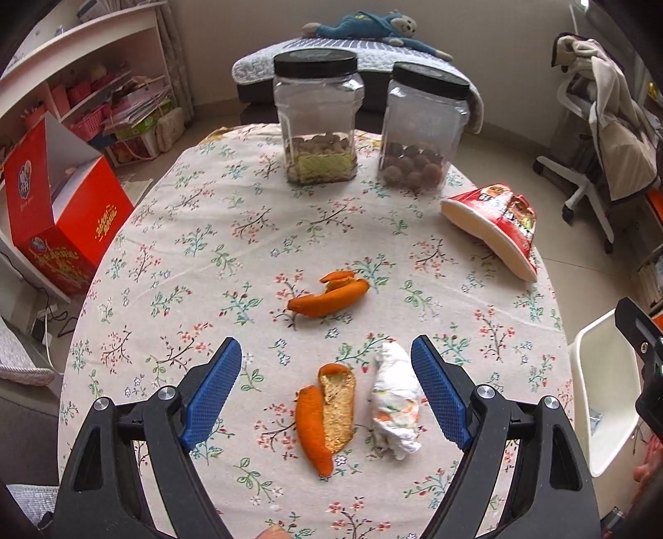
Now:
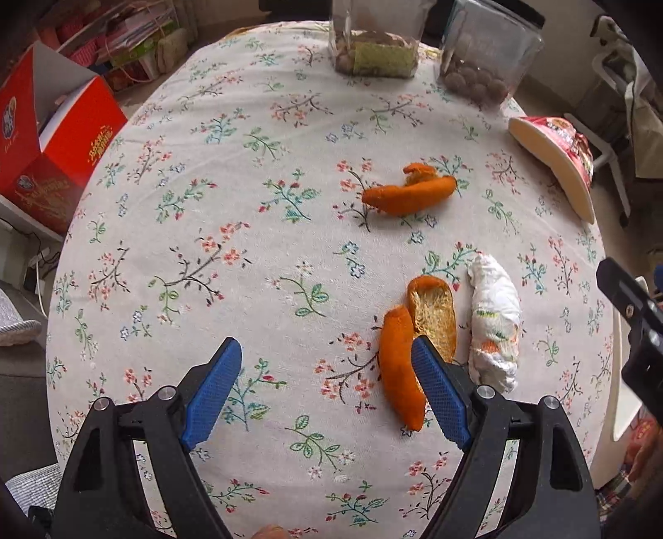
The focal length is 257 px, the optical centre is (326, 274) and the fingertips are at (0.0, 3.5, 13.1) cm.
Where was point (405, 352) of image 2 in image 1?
[316, 418]
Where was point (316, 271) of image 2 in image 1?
[256, 360]
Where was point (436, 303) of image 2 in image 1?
[342, 383]
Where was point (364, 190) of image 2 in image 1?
[291, 299]
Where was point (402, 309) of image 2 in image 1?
[311, 388]
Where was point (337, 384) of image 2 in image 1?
[269, 438]
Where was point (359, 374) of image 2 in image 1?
[285, 432]
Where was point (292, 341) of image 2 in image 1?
[239, 407]
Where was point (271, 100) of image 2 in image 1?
[232, 218]
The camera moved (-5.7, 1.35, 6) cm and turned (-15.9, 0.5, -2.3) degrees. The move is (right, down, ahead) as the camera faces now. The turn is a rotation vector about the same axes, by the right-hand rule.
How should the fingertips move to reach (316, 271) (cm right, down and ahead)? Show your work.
Match in image 1: (256, 360)
Lens distortion: too large to triangulate
Depth by eye ≈ 15.3 cm
Right of the camera = (x - centre x) · depth / focal length = (316 - 326) · 15.3 / 257 = -0.6 cm
Down from the camera = (y - centre y) · depth / focal length = (271 - 274) · 15.3 / 257 = -0.2 cm
Offset = (right, down, depth) - fingertips = (-0.6, -0.2, 15.3) - (0.0, 3.5, 13.1) = (-0.6, -3.7, 2.2) cm
Would closing now pinch that exact spot? no
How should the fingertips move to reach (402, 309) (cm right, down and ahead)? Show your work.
Match in image 1: (311, 388)
Lens distortion: small
Corrected for the turn = (311, 388) rotated by (15.9, -0.5, 2.3) degrees = (307, 310)
Shift in x = 307 - 402 = -95 px
Pixels from centre = 307 - 326 = -19 px
Depth = (focal length · move right - pixels from centre · move ahead) / shift = (257 · (-5.7) - (-19) · 6) / (-95) = (-1464.9 - (-114)) / (-95) = -1350.9 / (-95) = 14.2 cm
Right of the camera ≈ 4.4 cm
Down from the camera ≈ 2.0 cm
Offset = (right, down, depth) - fingertips = (4.4, 2.0, 14.2) - (0.0, 3.5, 13.1) = (4.4, -1.5, 1.1) cm
Would closing now pinch that exact spot? maybe
